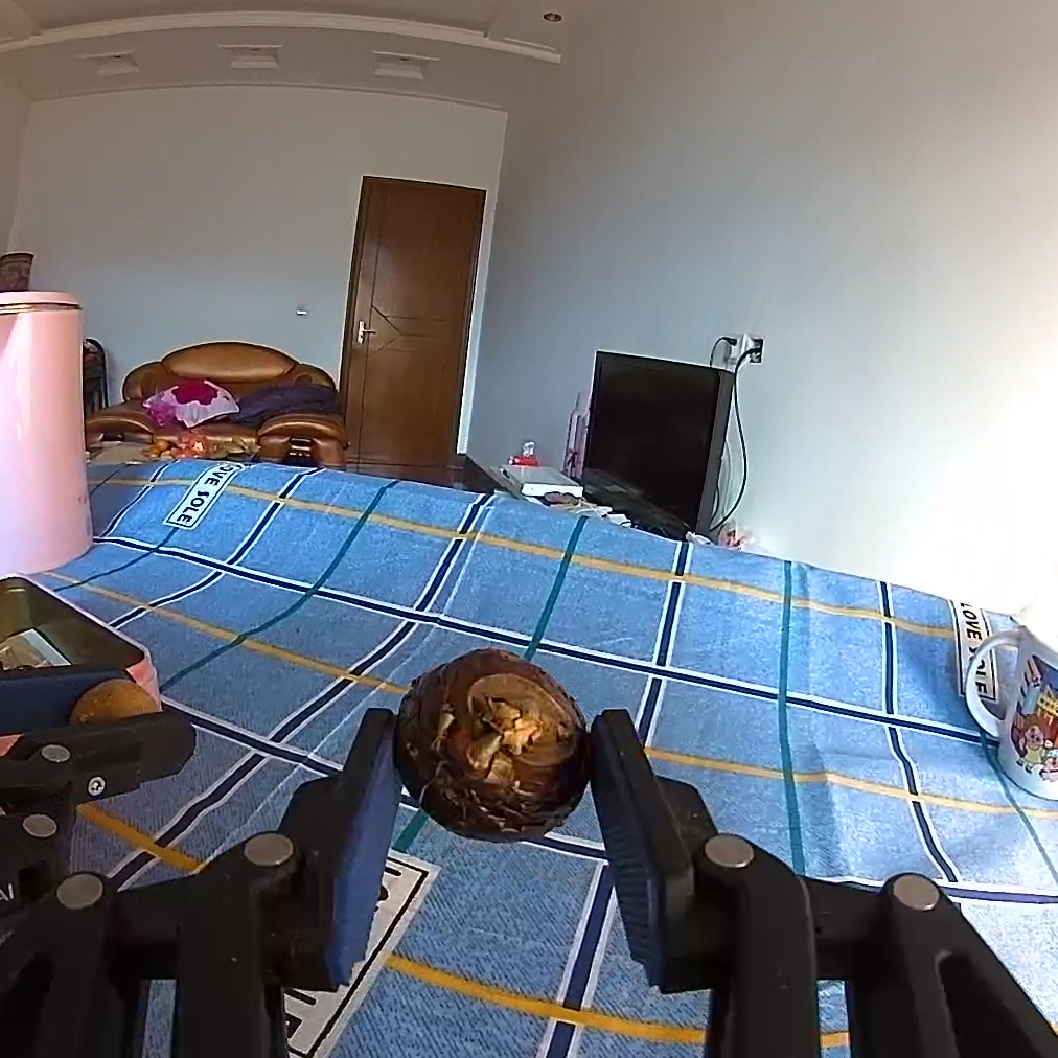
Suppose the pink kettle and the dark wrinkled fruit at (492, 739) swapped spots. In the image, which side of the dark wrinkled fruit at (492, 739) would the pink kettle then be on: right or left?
Right.
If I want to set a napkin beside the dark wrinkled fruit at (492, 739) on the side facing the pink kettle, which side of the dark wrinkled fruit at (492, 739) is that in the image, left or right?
Left.
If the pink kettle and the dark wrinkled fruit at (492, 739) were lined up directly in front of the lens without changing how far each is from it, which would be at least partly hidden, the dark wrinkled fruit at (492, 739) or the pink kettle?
The pink kettle.
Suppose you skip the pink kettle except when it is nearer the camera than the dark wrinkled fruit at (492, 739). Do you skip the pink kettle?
Yes.
